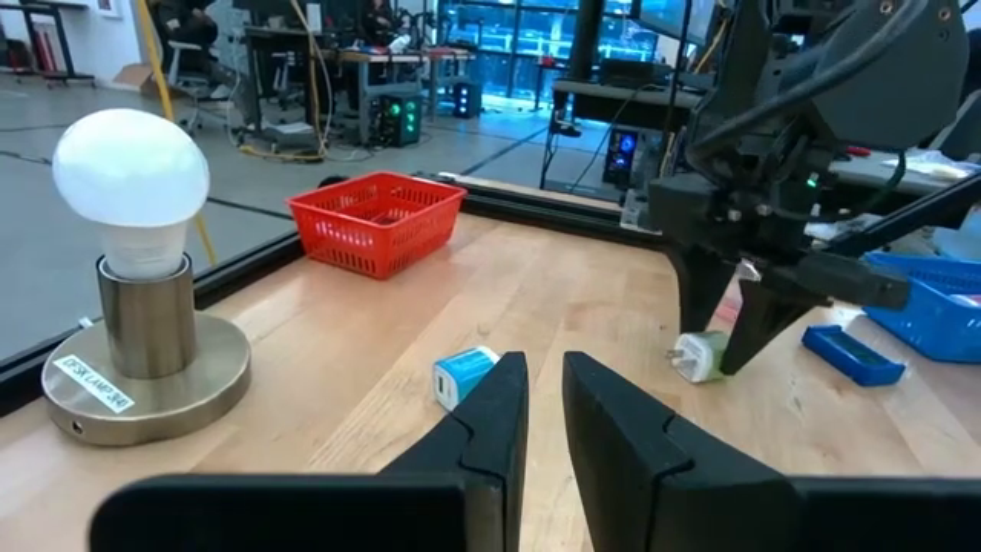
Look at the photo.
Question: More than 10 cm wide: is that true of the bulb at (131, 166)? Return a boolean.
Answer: False

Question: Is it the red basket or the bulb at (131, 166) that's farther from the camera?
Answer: The red basket.

